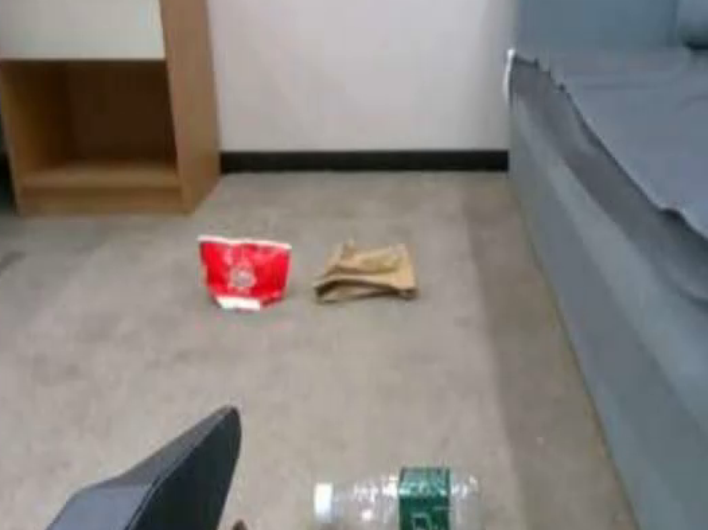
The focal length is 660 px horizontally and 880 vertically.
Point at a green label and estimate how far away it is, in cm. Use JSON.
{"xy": [424, 486], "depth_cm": 69.1}
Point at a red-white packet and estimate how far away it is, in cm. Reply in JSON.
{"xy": [245, 271], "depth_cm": 118.3}
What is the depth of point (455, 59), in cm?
181.9
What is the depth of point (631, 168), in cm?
67.3
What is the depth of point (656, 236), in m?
0.594
